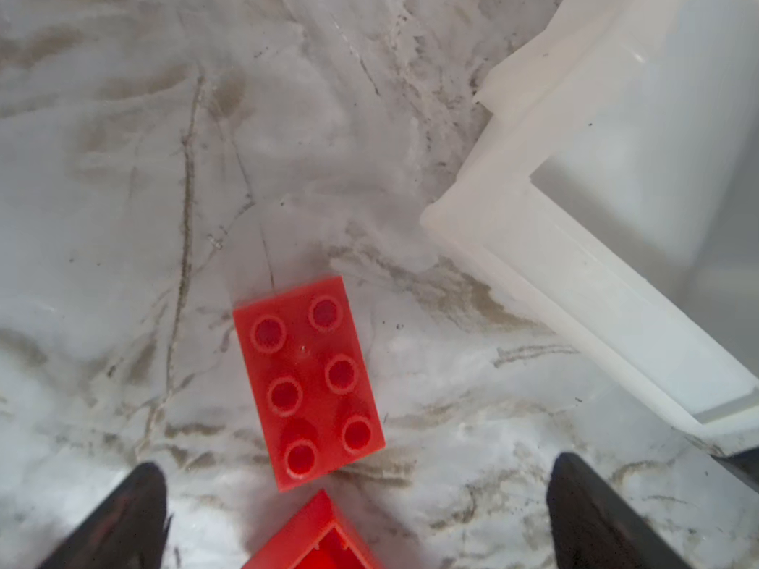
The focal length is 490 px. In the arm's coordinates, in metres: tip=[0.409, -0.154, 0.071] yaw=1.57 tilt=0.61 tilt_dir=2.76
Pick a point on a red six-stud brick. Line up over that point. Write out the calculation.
Red six-stud brick: at (307, 381)
Going straight down, the gripper lands at: (312, 430)
Offset right in the image ≈ -0.002 m
Offset up in the image ≈ 0.012 m
Image right, in the arm's axes = (cos(yaw), sin(yaw)) = (cos(1.57), sin(1.57)) = (0.001, 1.000)
Image up, in the arm's axes = (-sin(yaw), cos(yaw)) = (-1.000, 0.001)
Move = offset right × image right + offset up × image up = -0.002 × (0.001, 1.000) + 0.012 × (-1.000, 0.001) = (-0.012, -0.002) m
Target = tip + move = (0.409, -0.154) + (-0.012, -0.002) = (0.397, -0.156) m
Length of the move = √((-0.012)² + (-0.002)²) = 0.012 m
Lined up to begin with (within 0.02 m)? 0.012 < 0.02, so yes
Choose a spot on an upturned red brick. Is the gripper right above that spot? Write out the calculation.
Upturned red brick: at (324, 567)
Going straight down, the gripper lands at: (312, 430)
Offset right in the image ≈ 0.003 m
Offset up in the image ≈ -0.033 m
Image right, in the arm's axes = (cos(yaw), sin(yaw)) = (cos(1.57), sin(1.57)) = (0.001, 1.000)
Image up, in the arm's axes = (-sin(yaw), cos(yaw)) = (-1.000, 0.001)
Move = offset right × image right + offset up × image up = 0.003 × (0.001, 1.000) + (-0.033) × (-1.000, 0.001) = (0.033, 0.003) m
Target = tip + move = (0.409, -0.154) + (0.033, 0.003) = (0.442, -0.151) m
Length of the move = √(0.033² + 0.003²) = 0.033 m
Lined up (within 0.02 m)? 0.033 ≥ 0.02, so no
